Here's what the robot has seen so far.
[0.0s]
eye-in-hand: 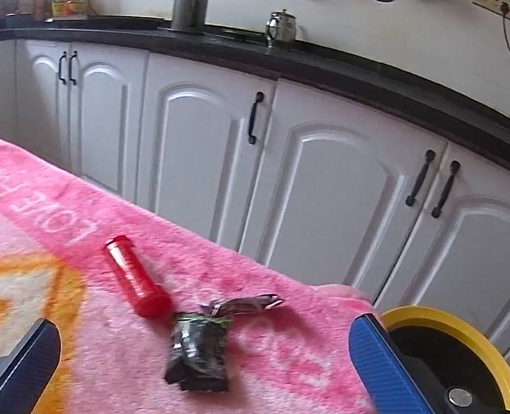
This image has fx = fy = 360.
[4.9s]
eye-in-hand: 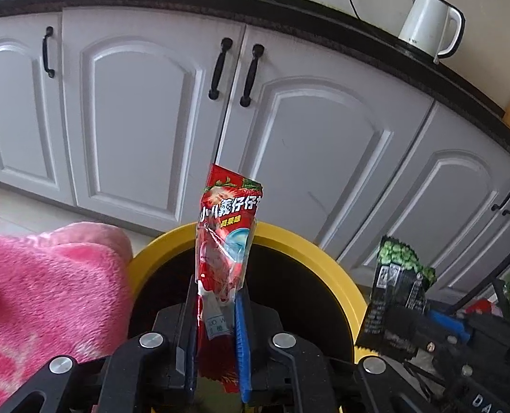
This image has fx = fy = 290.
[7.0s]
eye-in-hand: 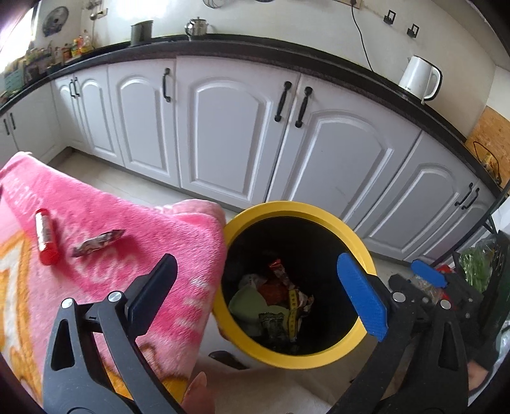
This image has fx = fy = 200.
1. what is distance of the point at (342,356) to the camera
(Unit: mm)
Approx. 175mm.
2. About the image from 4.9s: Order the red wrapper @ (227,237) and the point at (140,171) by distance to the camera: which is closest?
The red wrapper @ (227,237).
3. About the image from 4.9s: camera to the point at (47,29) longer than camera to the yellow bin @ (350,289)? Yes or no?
Yes.
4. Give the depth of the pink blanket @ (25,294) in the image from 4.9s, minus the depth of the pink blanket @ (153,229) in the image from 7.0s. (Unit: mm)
-56mm.
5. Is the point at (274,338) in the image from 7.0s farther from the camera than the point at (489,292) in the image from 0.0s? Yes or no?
No.
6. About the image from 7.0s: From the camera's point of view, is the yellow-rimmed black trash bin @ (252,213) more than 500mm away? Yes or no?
No.
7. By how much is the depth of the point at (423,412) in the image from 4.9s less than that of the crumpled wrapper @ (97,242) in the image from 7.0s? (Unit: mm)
113mm.
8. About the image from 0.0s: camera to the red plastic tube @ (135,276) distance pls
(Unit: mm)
Approx. 286mm.
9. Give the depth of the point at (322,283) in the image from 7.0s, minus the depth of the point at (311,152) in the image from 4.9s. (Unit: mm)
-212mm.
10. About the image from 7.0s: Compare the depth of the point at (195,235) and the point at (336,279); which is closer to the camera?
The point at (195,235).
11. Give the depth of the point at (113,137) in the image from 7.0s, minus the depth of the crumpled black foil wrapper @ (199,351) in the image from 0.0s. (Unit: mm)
536mm.
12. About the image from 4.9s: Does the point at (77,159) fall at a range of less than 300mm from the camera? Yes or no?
No.
